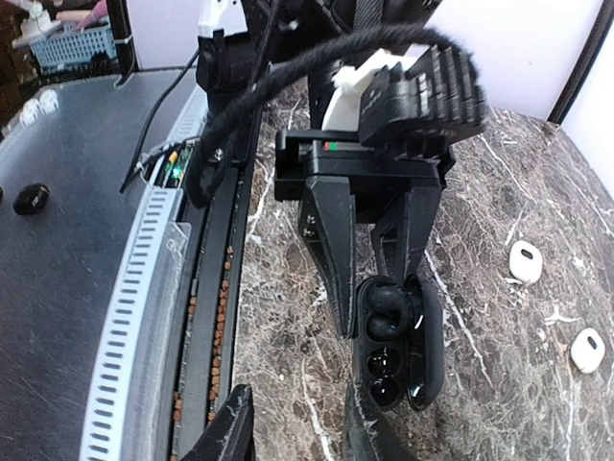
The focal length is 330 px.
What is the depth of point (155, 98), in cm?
50.1
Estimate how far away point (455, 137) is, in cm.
10.2
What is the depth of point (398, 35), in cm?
8.1
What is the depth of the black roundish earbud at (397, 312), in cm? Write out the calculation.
Actual span ≈ 1.7 cm
Edges: (373, 312), (411, 312)
Span in the image = 411 - 373 = 38 px
Depth = focal length * actual span / span in the image = 330 * 1.7 / 38 = 14.8 cm
